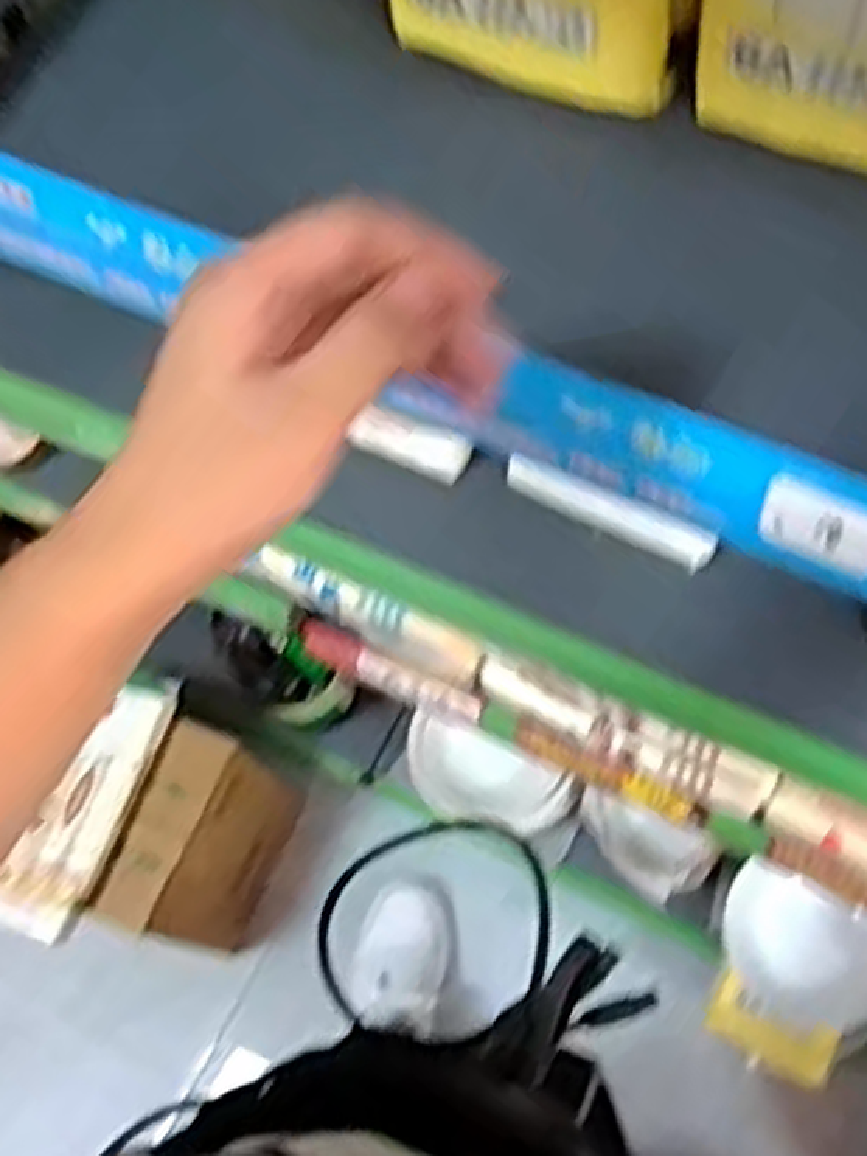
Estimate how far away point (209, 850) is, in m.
1.261
